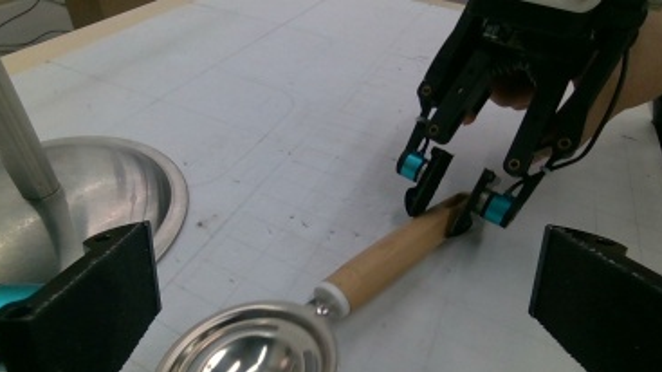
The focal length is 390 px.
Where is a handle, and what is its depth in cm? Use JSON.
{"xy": [372, 269], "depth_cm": 18.1}
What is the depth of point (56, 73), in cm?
33.7
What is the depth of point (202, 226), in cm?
22.2
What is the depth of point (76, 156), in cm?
25.4
